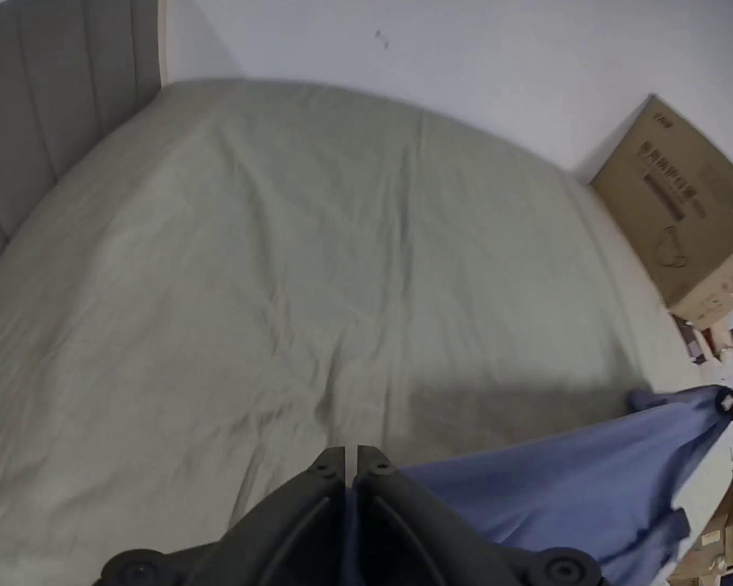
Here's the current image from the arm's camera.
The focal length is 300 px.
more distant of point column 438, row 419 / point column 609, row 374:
Point column 609, row 374
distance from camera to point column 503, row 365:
31 centimetres
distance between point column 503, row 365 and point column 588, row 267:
39 centimetres
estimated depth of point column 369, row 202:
41 centimetres
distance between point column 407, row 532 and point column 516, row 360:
31 centimetres
